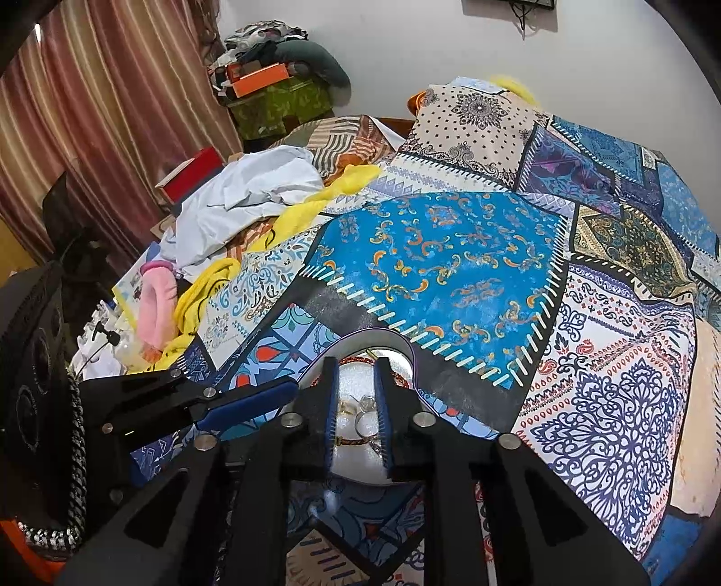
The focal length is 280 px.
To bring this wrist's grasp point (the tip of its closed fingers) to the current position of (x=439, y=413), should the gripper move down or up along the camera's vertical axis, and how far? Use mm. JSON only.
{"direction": "down", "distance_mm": 40}

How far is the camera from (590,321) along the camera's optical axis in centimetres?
16.5

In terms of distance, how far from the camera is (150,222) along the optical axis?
4.200 feet

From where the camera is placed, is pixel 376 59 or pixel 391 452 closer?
pixel 391 452

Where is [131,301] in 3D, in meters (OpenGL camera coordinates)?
(-0.645, -0.011, -0.634)

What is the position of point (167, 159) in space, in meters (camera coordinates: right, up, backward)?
(-1.085, 0.817, -1.232)

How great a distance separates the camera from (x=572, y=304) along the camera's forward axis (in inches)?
6.95

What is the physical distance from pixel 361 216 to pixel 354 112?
5.124 ft

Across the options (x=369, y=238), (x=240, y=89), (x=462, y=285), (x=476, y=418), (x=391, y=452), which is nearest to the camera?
(x=391, y=452)

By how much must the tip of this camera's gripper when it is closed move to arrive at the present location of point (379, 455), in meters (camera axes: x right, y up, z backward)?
(0.015, -0.052, -0.009)

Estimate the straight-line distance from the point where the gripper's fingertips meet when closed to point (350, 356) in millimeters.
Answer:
50

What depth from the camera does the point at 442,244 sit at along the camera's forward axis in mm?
242

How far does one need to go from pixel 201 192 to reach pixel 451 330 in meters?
0.78

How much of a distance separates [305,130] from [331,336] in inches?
39.79

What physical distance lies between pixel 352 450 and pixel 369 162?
2.712 ft

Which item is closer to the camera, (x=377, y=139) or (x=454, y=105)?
(x=454, y=105)

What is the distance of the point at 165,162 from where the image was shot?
122.9 cm

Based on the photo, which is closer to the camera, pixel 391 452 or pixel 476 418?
pixel 391 452

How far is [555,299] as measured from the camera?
18.3cm

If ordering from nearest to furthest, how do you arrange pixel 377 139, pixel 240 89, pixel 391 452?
pixel 391 452, pixel 377 139, pixel 240 89

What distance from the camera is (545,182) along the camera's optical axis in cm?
37.1

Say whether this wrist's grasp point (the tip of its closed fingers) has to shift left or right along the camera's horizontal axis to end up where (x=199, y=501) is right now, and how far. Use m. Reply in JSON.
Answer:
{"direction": "left", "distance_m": 0.035}

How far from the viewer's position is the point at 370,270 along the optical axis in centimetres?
23.1

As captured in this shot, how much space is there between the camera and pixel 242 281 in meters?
0.29

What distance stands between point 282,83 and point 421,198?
1.34 metres

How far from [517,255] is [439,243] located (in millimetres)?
76

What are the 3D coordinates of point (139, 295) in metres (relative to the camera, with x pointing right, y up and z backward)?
(-0.618, 0.006, -0.642)
